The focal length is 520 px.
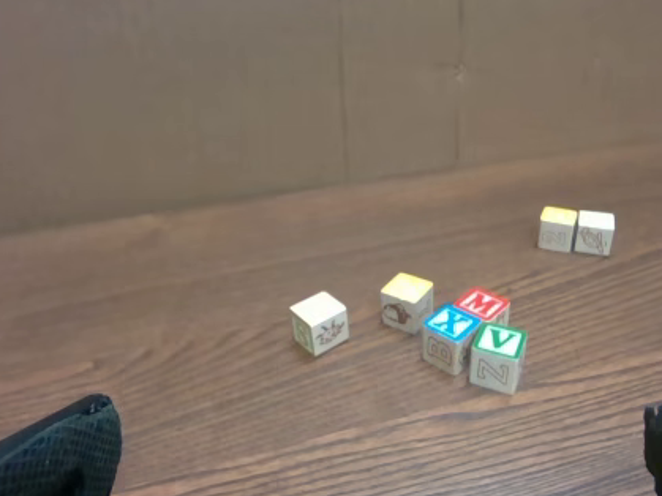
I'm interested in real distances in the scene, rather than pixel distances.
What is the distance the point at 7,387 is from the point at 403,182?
0.444 meters

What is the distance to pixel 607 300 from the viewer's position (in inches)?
15.38

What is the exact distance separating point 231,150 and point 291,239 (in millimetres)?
151

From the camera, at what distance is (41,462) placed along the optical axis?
7.4 centimetres

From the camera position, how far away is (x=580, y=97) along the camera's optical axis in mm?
655

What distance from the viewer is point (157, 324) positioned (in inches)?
16.56

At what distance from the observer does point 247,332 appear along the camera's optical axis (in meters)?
0.401

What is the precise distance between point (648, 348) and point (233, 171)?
1.528 feet

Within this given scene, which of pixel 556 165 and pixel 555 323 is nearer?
pixel 555 323

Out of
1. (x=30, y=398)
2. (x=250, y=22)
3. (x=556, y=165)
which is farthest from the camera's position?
(x=556, y=165)

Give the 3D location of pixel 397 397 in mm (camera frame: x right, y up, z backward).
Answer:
(43, -95, -327)

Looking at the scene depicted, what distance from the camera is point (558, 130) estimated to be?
672 mm

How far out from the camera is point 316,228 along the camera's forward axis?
1.787ft

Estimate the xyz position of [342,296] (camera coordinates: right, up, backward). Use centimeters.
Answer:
(1.0, -4.0, -43.2)

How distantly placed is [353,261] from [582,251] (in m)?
0.212

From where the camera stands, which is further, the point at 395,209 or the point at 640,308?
the point at 395,209

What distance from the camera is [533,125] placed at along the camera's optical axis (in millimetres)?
660

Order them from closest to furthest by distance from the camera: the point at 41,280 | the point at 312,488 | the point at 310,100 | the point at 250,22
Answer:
the point at 312,488 → the point at 41,280 → the point at 250,22 → the point at 310,100

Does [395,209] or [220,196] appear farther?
[220,196]

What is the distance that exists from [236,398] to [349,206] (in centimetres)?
29.7

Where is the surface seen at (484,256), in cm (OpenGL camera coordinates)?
(14.2, -0.8, -46.4)

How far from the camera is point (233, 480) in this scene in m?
0.287

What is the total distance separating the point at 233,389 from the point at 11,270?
30.1 centimetres
